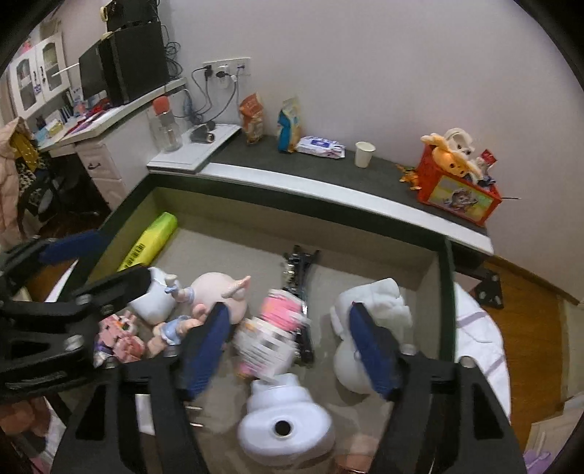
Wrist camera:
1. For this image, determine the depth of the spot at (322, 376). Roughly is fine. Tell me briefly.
Looks like 140 millimetres.
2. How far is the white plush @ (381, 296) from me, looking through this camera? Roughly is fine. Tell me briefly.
123 millimetres.
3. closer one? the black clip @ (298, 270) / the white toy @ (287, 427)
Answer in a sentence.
I'd say the white toy.
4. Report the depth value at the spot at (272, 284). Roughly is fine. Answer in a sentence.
I'd estimate 183 millimetres.
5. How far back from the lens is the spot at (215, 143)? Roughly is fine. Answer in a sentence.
Its depth is about 862 millimetres.
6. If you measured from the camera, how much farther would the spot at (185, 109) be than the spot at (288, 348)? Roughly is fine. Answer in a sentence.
I'd say 780 millimetres.
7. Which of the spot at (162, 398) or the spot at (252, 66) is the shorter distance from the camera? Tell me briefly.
Going with the spot at (162, 398).
